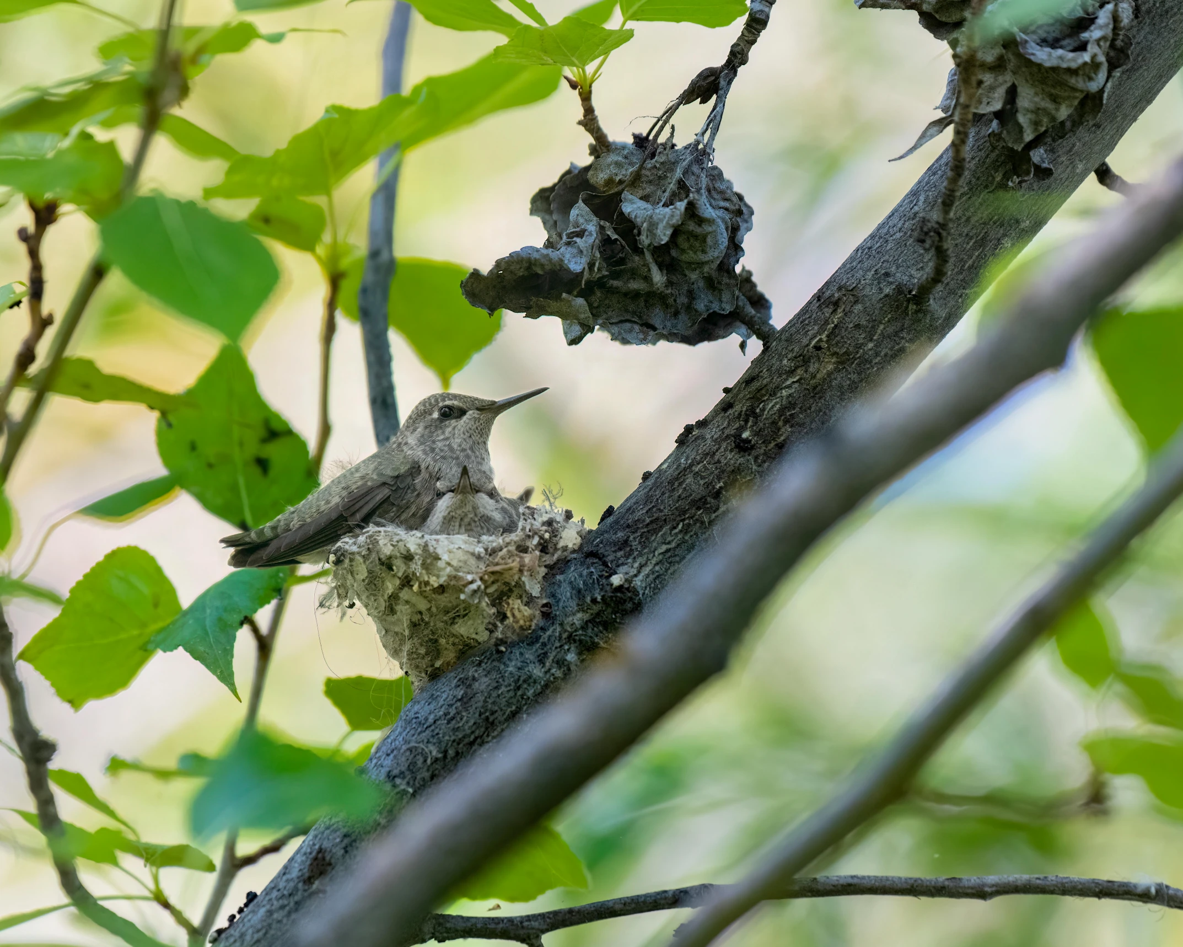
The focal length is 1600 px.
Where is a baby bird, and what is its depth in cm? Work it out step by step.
Location: (474, 511)
Endpoints: (427, 517), (529, 498)
Size in pixels = sqrt((529 - 427)^2 + (517 - 498)^2) = 104 px
Physical size ≈ 3.0 cm
Depth = focal length * physical size / size in pixels = 1600 * 3.0 / 104 = 46.2 cm
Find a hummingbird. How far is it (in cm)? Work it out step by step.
Location: (385, 483)
Endpoints: (233, 566), (546, 389)
Size in pixels = sqrt((546 - 233)^2 + (566 - 389)^2) = 360 px
Physical size ≈ 10.6 cm
Depth = focal length * physical size / size in pixels = 1600 * 10.6 / 360 = 47.1 cm
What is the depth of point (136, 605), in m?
0.35
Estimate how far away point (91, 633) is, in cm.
34.4
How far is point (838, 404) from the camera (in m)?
0.33
